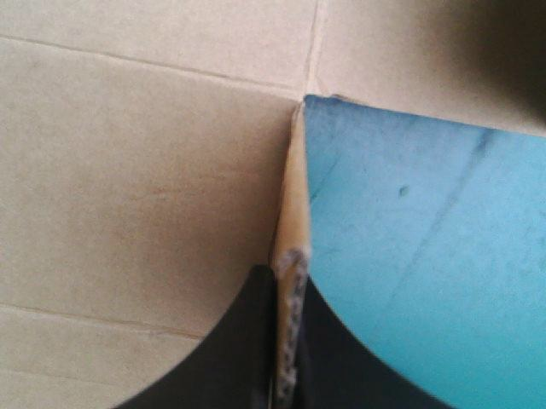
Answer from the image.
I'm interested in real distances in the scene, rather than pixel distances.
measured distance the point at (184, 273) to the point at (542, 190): 155 mm
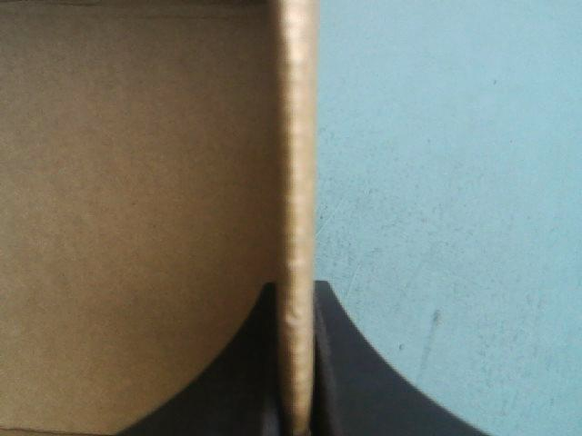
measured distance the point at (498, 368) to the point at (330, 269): 153 mm
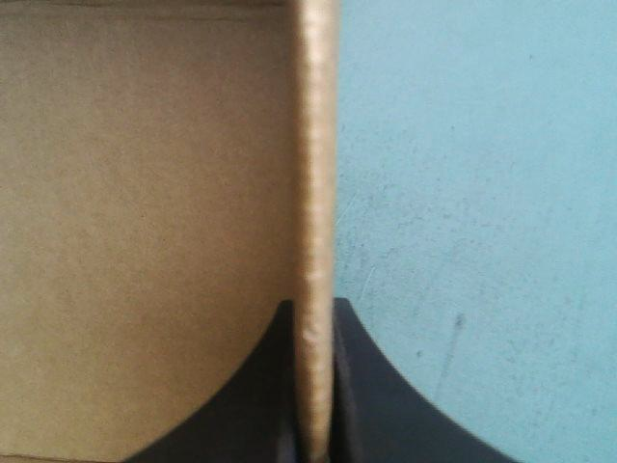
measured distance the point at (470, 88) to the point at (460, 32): 47 mm
